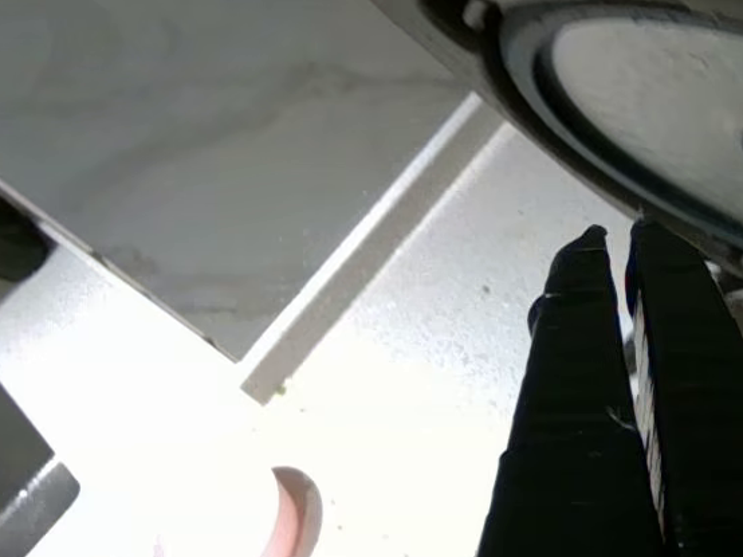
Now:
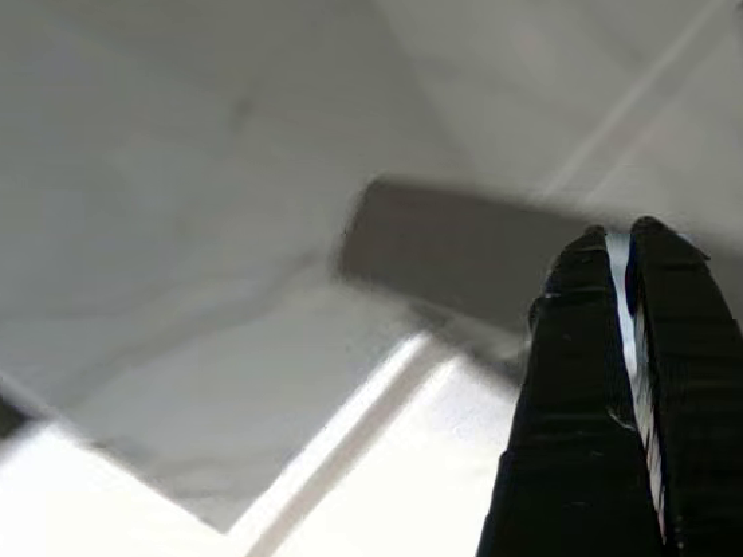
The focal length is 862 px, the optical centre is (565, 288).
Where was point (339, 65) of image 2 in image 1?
out of view
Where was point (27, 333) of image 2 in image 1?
[23, 133]
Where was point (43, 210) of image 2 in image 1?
out of view
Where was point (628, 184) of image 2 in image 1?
out of view
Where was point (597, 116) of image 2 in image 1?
out of view
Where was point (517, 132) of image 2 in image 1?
out of view
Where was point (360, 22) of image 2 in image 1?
out of view
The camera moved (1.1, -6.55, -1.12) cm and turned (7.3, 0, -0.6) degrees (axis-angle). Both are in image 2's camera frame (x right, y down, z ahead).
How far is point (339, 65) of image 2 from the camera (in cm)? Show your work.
In image 1: out of view, so can't triangulate
Depth ≈ 72.3 cm
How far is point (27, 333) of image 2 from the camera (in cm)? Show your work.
In image 1: (23, 133)
Lens distortion: small
Corrected for the turn = (23, 133) rotated by (-7.3, 0, 0.6) degrees = (32, 239)
Shift in y = 239 - 333 = -94 px
Pixels from centre = 239 - 288 = -49 px
Depth = (focal length · move down - pixels from centre · move ahead) / shift = (862 · (-6.55) - (-49) · (-1.12)) / (-94) = (-5646.1 - 54.88) / (-94) = -5700.98 / (-94) = 60.6 cm
